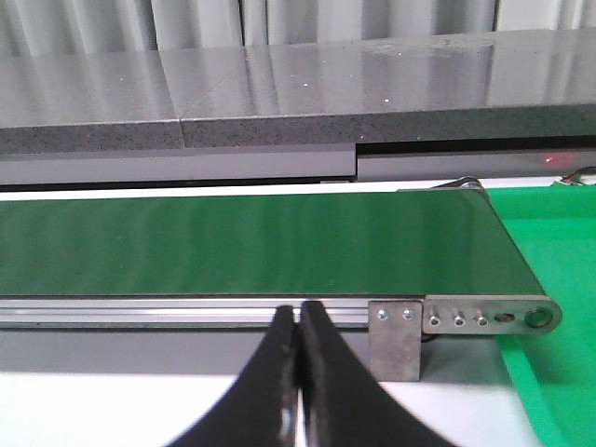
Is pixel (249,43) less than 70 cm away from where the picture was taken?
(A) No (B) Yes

(A) No

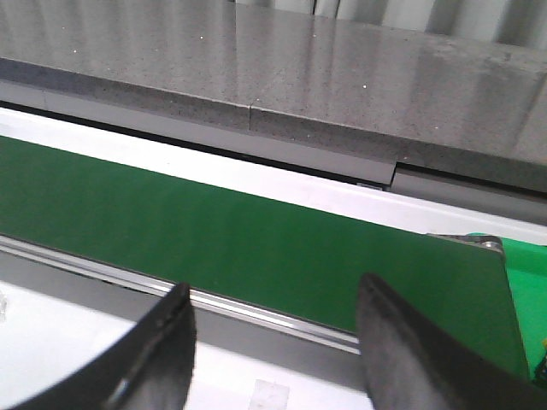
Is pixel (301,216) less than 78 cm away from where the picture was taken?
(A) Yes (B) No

(A) Yes

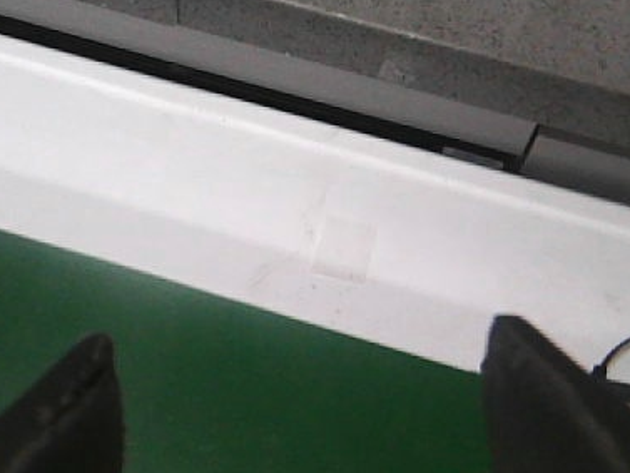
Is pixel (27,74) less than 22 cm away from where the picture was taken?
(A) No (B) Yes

(A) No

